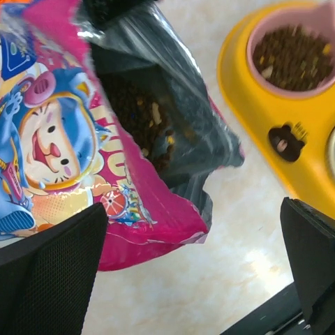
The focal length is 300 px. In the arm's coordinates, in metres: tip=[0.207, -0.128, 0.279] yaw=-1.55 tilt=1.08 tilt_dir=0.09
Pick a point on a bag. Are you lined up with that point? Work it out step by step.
Bag: at (46, 149)
Going straight down, the gripper lands at: (224, 221)
Offset right in the picture ≈ -0.124 m
Offset up in the picture ≈ 0.049 m
Picture right, in the arm's axes = (cos(yaw), sin(yaw)) = (cos(-1.55), sin(-1.55)) = (0.021, -1.000)
Picture up, in the arm's axes = (-sin(yaw), cos(yaw)) = (1.000, 0.021)
Move = offset right × picture right + offset up × picture up = -0.124 × (0.021, -1.000) + 0.049 × (1.000, 0.021) = (0.046, 0.125) m
New position = tip + move = (0.207, -0.128) + (0.046, 0.125) = (0.253, -0.003) m
Length of the move = √(0.046² + 0.125²) = 0.133 m
Lined up (within 0.02 m)? 0.133 ≥ 0.02, so no
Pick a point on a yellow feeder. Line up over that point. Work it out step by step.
Yellow feeder: at (239, 92)
Going straight down, the gripper lands at: (224, 221)
Offset right in the picture ≈ 0.025 m
Offset up in the picture ≈ 0.174 m
Picture right, in the arm's axes = (cos(yaw), sin(yaw)) = (cos(-1.55), sin(-1.55)) = (0.021, -1.000)
Picture up, in the arm's axes = (-sin(yaw), cos(yaw)) = (1.000, 0.021)
Move = offset right × picture right + offset up × picture up = 0.025 × (0.021, -1.000) + 0.174 × (1.000, 0.021) = (0.175, -0.021) m
New position = tip + move = (0.207, -0.128) + (0.175, -0.021) = (0.382, -0.149) m
Length of the move = √(0.175² + (-0.021)²) = 0.176 m
Lined up before moving (within 0.02 m)? 0.176 ≥ 0.02, so no
